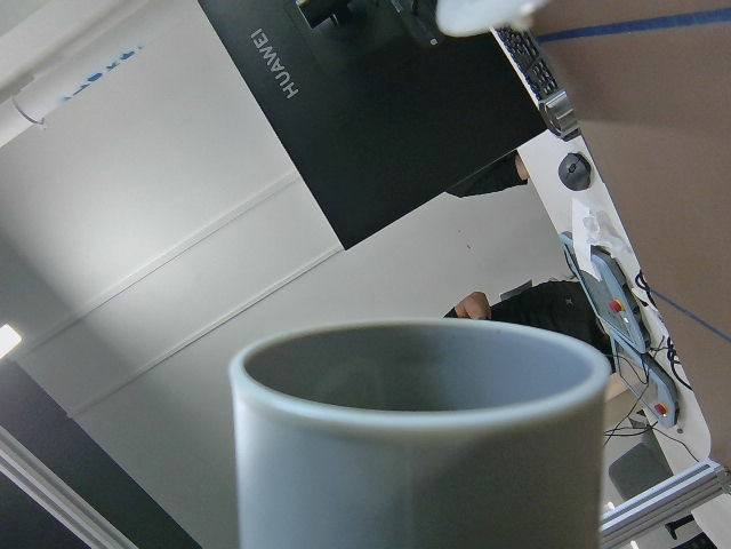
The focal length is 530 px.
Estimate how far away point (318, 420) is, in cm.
9.6
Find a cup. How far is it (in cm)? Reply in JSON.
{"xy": [416, 453], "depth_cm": 9.2}
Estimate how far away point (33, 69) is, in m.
2.163
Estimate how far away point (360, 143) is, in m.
0.719
